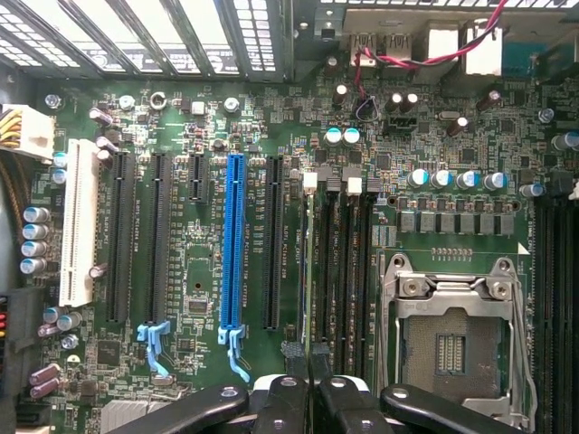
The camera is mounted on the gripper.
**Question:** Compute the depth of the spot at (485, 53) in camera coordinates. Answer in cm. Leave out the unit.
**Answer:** 16.4

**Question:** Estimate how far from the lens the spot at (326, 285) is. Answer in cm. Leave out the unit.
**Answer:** 18.8

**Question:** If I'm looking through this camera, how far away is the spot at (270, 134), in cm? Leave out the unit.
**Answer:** 19.5

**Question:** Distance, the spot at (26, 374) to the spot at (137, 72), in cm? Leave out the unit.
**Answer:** 16.7

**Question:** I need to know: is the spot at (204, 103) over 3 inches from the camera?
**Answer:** yes

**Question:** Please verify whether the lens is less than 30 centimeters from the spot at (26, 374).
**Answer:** yes

